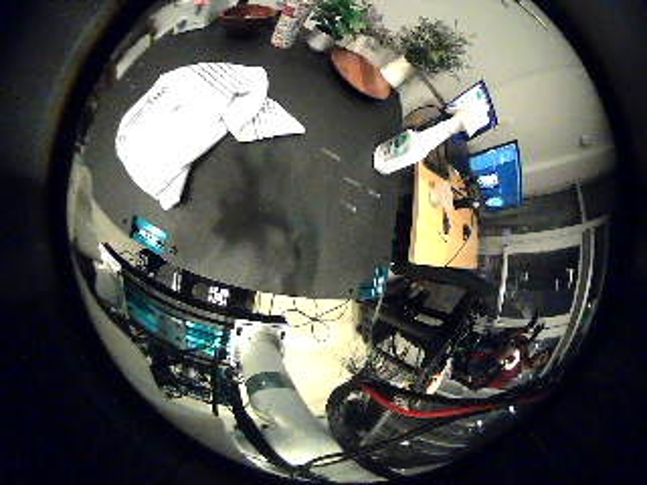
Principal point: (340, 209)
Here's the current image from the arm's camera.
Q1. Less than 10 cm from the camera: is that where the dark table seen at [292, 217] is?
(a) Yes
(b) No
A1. (b) No

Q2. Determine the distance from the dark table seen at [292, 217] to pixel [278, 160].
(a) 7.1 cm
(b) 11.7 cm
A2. (b) 11.7 cm

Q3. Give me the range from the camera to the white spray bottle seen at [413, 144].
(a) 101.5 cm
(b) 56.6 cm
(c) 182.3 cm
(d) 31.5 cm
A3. (d) 31.5 cm

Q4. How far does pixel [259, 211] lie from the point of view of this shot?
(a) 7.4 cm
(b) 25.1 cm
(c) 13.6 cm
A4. (b) 25.1 cm

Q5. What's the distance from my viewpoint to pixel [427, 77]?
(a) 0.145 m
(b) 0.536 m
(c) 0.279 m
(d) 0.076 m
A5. (b) 0.536 m

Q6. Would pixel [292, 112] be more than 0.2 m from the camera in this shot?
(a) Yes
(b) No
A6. (a) Yes

